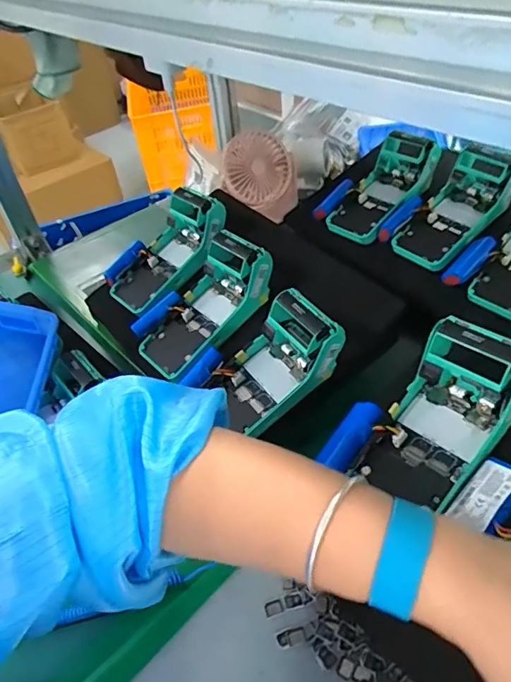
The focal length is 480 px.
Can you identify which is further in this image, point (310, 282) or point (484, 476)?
point (310, 282)

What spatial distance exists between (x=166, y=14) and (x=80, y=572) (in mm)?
299

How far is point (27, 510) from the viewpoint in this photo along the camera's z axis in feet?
0.752

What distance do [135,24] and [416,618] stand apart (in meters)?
0.364

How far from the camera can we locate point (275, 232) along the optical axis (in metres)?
0.616

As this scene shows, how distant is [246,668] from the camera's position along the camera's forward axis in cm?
36.4

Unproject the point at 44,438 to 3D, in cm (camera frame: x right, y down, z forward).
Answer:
(-11.1, 5.1, 25.5)

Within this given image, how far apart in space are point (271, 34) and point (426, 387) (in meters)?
0.296

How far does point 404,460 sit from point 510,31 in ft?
0.990

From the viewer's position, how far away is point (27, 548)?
0.734ft

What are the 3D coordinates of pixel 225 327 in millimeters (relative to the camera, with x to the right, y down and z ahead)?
(-32, -15, 520)

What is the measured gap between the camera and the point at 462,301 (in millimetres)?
576

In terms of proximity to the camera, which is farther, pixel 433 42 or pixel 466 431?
pixel 466 431

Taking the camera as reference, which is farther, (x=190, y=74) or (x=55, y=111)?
(x=190, y=74)

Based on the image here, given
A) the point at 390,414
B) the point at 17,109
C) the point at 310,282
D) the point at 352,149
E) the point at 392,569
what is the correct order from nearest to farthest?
the point at 392,569
the point at 390,414
the point at 310,282
the point at 352,149
the point at 17,109

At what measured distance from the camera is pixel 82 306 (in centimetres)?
67.6

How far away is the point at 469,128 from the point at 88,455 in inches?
9.10

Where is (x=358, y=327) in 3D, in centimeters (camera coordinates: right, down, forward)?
(10.7, -1.4, 50.6)

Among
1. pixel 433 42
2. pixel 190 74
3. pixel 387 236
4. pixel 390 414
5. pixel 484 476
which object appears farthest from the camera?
pixel 190 74

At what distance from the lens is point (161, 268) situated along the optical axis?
61.6 centimetres

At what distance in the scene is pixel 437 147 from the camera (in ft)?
2.095

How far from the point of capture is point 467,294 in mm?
565

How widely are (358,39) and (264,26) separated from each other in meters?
0.052
